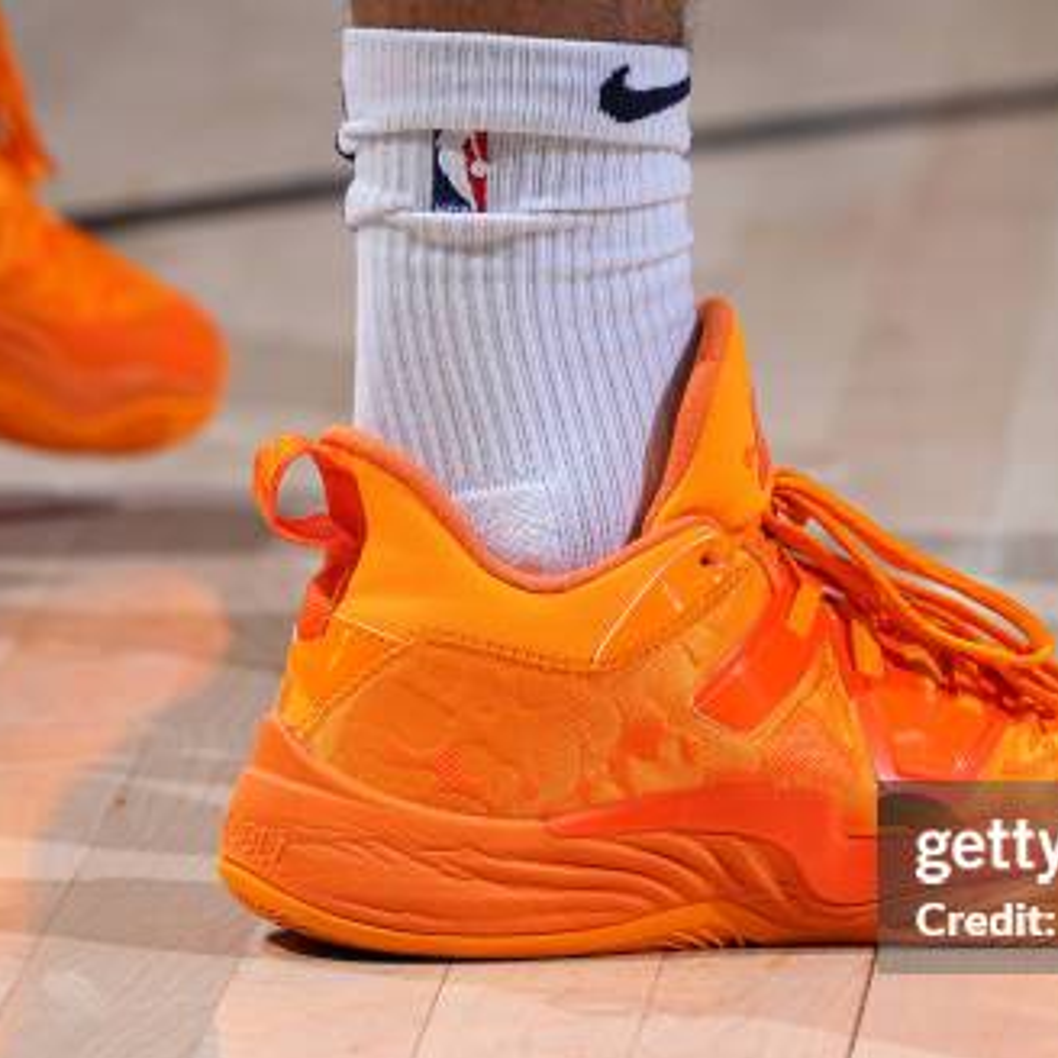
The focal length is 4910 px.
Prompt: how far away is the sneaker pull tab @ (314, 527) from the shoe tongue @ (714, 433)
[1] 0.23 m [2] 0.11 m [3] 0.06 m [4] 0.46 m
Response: [2] 0.11 m

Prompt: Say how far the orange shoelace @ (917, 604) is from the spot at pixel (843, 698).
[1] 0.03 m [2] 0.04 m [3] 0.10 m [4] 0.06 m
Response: [2] 0.04 m

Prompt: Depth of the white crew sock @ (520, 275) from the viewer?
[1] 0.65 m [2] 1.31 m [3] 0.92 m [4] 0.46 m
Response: [2] 1.31 m

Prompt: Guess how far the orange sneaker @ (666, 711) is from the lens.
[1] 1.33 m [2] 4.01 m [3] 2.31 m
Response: [1] 1.33 m

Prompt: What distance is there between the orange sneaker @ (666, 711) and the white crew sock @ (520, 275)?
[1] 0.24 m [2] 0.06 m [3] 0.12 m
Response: [3] 0.12 m

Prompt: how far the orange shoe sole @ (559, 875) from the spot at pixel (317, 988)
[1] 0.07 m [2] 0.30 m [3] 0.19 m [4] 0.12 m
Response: [1] 0.07 m

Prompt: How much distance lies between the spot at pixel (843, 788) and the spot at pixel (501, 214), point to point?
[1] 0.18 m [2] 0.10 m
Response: [1] 0.18 m

